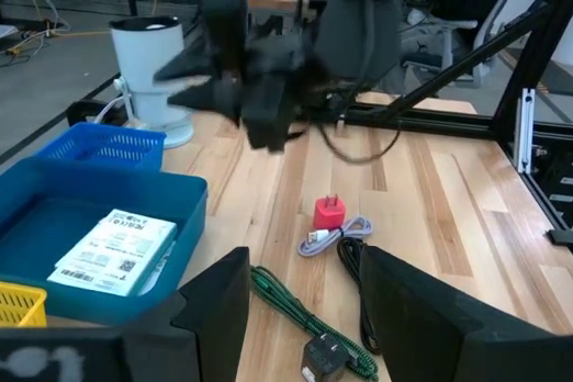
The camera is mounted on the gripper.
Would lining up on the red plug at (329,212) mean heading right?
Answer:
yes
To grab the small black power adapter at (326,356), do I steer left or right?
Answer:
right
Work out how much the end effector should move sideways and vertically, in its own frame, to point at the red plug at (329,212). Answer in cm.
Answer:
right: 5.5 centimetres, down: 11.1 centimetres
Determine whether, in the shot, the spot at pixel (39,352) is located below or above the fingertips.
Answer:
below
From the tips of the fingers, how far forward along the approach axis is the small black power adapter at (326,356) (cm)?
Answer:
14.1 centimetres
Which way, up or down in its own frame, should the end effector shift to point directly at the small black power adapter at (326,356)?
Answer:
down
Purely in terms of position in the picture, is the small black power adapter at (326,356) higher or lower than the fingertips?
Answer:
lower
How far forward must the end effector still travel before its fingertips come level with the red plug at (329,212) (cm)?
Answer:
32.0 centimetres
